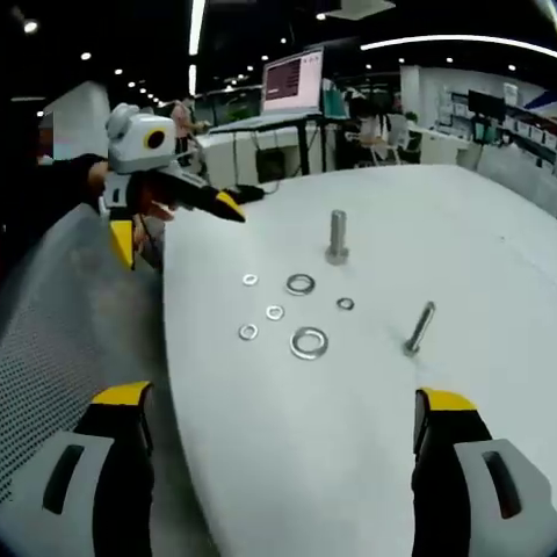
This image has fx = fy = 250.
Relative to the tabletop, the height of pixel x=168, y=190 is 0.123 metres.
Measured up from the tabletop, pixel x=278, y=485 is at 0.000 metres.
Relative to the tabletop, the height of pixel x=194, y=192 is 0.115 metres.
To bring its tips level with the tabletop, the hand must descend 0.066 metres.
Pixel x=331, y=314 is 0.000 metres above the tabletop.
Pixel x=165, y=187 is 0.127 metres above the tabletop.
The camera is 0.194 metres above the tabletop.
